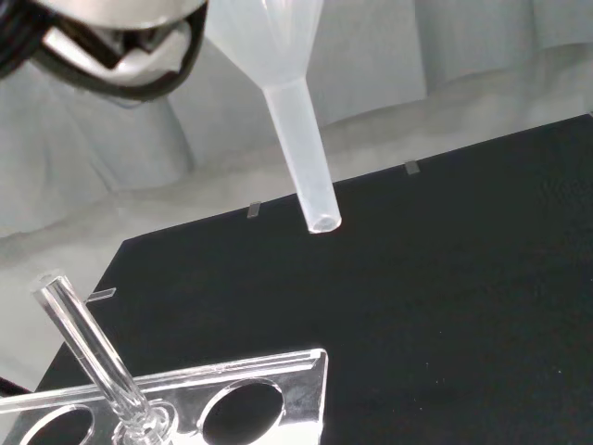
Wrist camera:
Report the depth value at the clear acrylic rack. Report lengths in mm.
~306 mm
